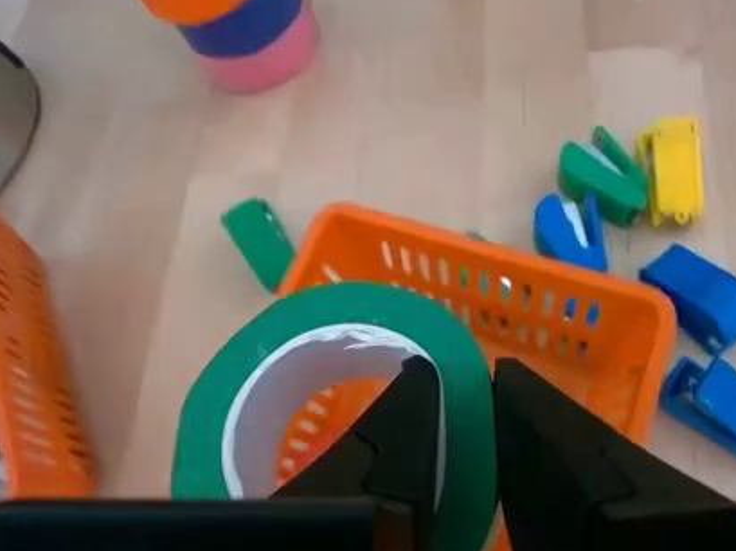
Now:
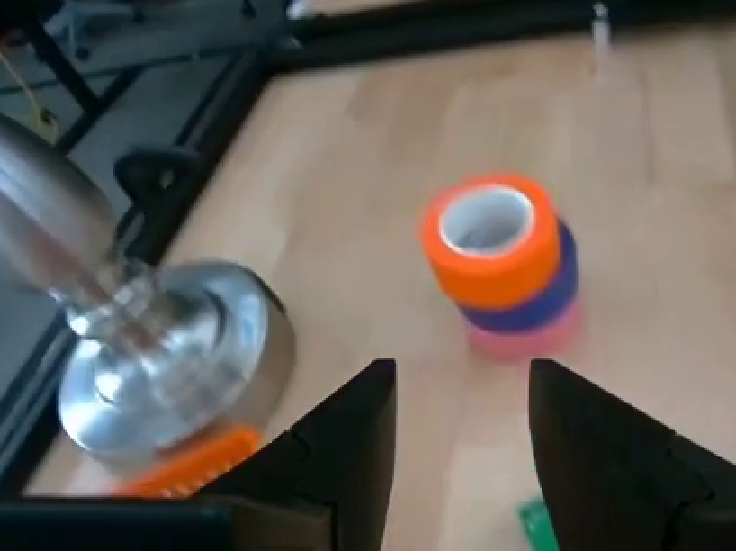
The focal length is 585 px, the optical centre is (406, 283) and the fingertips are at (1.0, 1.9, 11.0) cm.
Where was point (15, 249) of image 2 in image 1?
out of view
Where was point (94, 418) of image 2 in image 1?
out of view
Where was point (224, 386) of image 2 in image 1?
out of view
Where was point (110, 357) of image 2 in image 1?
out of view
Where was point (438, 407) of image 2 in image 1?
[178, 145]
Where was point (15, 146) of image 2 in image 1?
out of view
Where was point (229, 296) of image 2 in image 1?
out of view
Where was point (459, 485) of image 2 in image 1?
[191, 213]
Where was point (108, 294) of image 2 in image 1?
out of view
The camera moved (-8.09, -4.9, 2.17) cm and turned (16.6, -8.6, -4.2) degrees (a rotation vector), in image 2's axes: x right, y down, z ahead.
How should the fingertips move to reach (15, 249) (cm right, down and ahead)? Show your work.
In image 1: out of view, so can't triangulate
Depth by eye ≈ 22.5 cm
Right of the camera ≈ -15.2 cm
Down from the camera ≈ -1.3 cm
Offset = (right, down, depth) − fingertips = (-15.2, -1.3, 22.5) − (1.0, 1.9, 11.0) = (-16.2, -3.2, 11.5) cm
Is that point where the fingertips would close? no
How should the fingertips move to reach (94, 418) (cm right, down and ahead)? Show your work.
In image 1: out of view, so can't triangulate
Depth by eye ≈ 29.1 cm
Right of the camera ≈ -15.7 cm
Down from the camera ≈ 6.8 cm
Offset = (right, down, depth) − fingertips = (-15.7, 6.8, 29.1) − (1.0, 1.9, 11.0) = (-16.7, 4.9, 18.1) cm
Is that point where the fingertips would close? no
